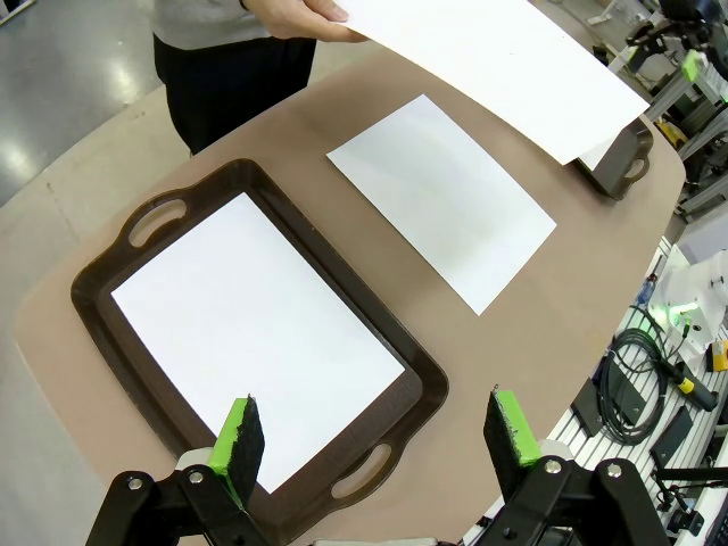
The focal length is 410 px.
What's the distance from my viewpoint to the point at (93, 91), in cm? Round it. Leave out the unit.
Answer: 146
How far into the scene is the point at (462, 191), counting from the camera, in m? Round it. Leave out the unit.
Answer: 0.57
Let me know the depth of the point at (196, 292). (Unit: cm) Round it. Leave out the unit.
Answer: 45
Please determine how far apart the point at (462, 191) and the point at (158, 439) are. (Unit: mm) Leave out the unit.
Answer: 511
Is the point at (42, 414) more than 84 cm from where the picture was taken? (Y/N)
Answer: Y
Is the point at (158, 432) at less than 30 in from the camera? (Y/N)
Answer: Y
